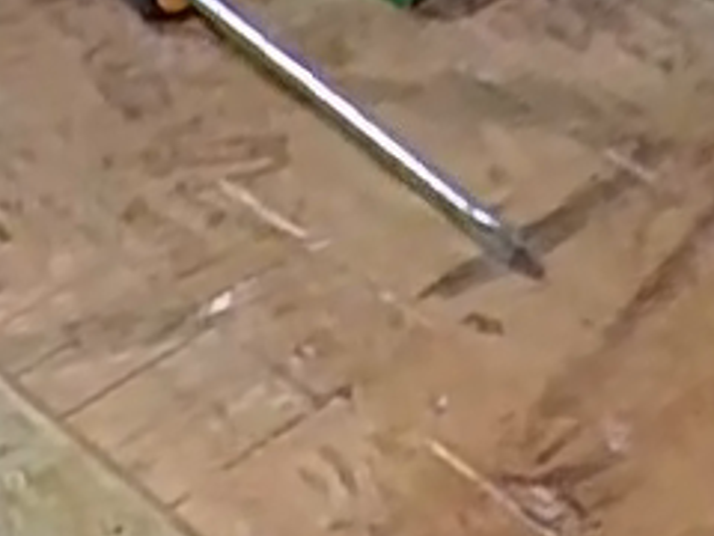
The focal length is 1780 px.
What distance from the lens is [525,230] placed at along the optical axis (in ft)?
1.51

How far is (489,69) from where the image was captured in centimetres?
51.9

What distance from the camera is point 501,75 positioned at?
0.52 m

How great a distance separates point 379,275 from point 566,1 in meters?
0.15

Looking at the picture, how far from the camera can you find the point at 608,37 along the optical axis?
54.3 centimetres

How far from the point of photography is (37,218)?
0.43m

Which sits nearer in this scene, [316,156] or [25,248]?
[25,248]

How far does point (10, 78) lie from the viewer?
476mm

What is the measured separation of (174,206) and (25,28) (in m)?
0.09

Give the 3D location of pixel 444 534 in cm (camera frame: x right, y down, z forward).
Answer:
(1.8, 5.6, 37.4)

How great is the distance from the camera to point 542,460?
0.40 m

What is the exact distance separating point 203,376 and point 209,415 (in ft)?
0.04

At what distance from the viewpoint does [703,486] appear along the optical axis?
396 mm

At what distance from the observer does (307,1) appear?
0.53 metres

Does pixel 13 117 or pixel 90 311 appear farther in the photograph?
pixel 13 117

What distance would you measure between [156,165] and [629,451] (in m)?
0.14

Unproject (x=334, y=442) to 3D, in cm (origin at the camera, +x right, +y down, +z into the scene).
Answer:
(-0.5, 3.8, 39.0)

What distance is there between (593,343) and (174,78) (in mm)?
138

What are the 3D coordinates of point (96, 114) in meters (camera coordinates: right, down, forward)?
(-0.069, -0.041, 0.470)

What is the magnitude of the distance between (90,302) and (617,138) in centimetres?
16.5
